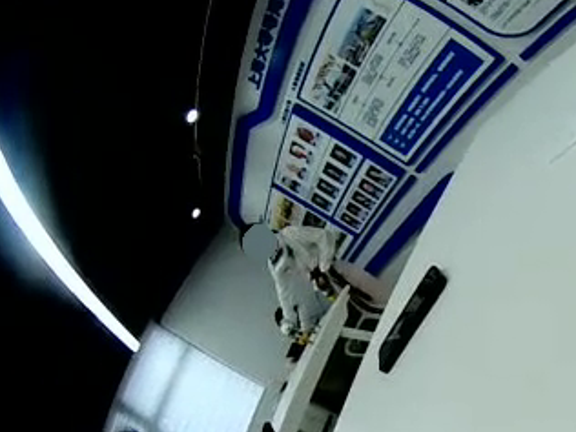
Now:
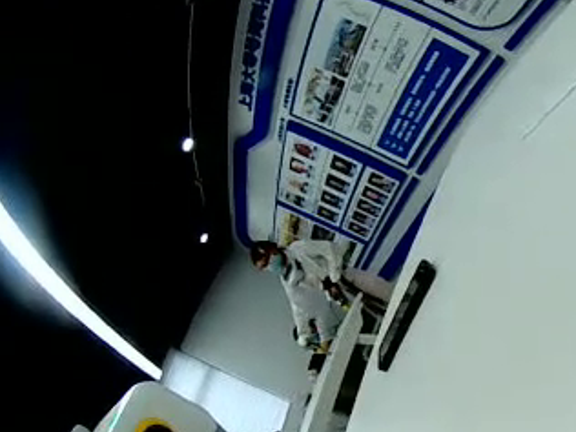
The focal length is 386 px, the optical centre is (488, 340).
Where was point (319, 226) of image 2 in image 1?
[312, 214]
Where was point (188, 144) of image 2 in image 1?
[192, 116]
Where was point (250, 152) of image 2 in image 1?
[252, 131]
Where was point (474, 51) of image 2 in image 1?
[489, 57]
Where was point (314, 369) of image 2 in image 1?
[292, 356]
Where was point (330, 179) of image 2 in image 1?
[328, 167]
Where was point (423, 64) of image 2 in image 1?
[437, 63]
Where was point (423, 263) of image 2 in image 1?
[433, 270]
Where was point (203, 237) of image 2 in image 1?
[195, 212]
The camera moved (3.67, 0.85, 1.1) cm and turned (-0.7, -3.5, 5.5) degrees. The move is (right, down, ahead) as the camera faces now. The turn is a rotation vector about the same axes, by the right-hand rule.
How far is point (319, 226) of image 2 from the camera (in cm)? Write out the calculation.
In image 1: (312, 214)
Lens distortion: too large to triangulate
Depth ≈ 345.4 cm
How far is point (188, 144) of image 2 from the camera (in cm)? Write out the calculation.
In image 1: (192, 116)
Lens distortion: too large to triangulate
Depth ≈ 194.4 cm
